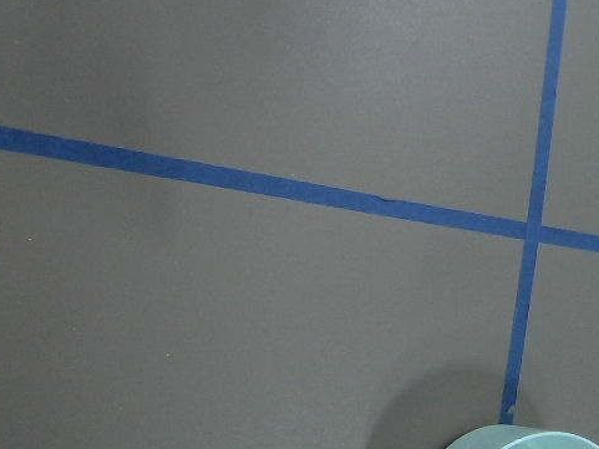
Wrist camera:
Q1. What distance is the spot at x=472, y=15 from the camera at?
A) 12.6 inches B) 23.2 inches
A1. A) 12.6 inches

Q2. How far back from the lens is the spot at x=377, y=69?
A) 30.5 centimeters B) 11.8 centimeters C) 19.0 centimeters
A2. A) 30.5 centimeters

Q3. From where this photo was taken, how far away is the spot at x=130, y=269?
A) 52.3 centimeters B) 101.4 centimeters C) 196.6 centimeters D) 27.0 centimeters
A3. D) 27.0 centimeters

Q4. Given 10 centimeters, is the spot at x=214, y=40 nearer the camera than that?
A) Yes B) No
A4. B) No

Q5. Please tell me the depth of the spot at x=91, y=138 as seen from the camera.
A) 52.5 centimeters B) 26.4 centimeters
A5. B) 26.4 centimeters

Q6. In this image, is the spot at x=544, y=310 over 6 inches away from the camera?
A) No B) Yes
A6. B) Yes

